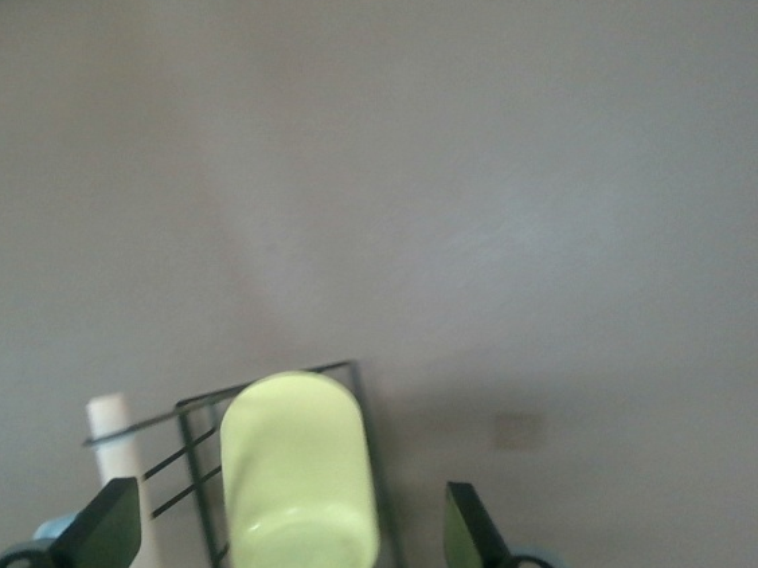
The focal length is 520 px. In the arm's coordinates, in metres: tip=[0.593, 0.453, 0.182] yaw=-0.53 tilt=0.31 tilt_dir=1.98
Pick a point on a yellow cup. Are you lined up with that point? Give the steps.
Yellow cup: at (299, 488)
Spot straight below the gripper: (309, 481)
Error right in the picture: about -0.003 m
Error up in the picture: about -0.002 m
Picture right, in the arm's axes = (cos(yaw), sin(yaw)) = (cos(-0.53), sin(-0.53)) = (0.863, -0.506)
Picture up, in the arm's axes = (-sin(yaw), cos(yaw)) = (0.506, 0.863)
Move = error right * picture right + error up * picture up = -0.003 * (0.863, -0.506) + (-0.002) * (0.506, 0.863) = (-0.004, 0.000) m
Goal = tip + move = (0.593, 0.453) + (-0.004, 0.000) = (0.589, 0.453) m
Length of the move = sqrt((-0.004)^2 + 0.000^2) = 0.004 m
Lined up (within 0.02 m)? 0.004 < 0.02, so yes
